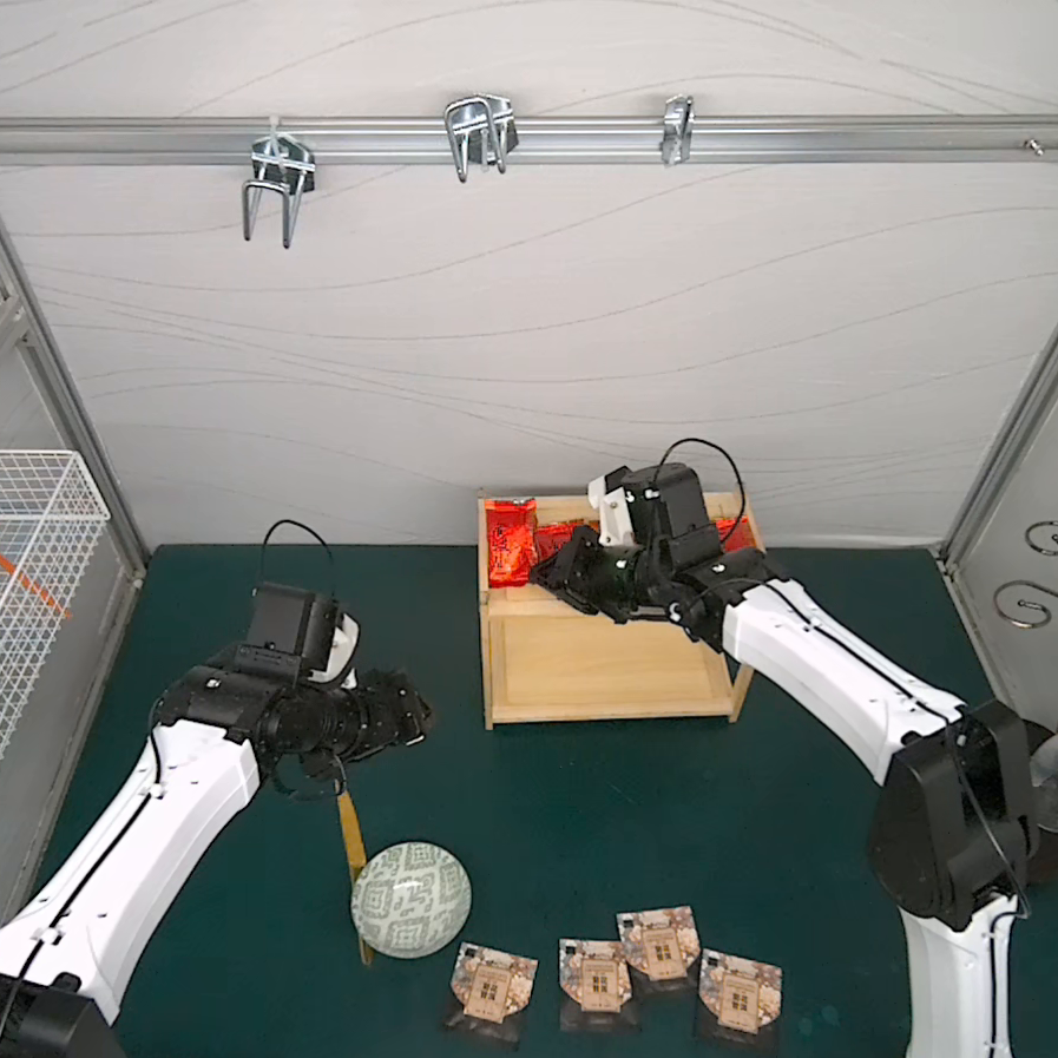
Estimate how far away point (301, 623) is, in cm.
63.5
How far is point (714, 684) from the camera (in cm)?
106.8
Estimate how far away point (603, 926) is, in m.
0.890
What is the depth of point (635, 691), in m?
1.058
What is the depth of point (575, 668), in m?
1.092
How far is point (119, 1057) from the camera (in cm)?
43.3
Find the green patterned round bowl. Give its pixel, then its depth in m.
(412, 898), 0.902 m
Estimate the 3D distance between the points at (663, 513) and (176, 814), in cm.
43.7
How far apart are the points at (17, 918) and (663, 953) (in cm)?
61.4
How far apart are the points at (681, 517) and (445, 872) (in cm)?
44.0
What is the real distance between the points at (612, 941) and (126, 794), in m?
0.544
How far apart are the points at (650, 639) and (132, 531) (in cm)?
73.5
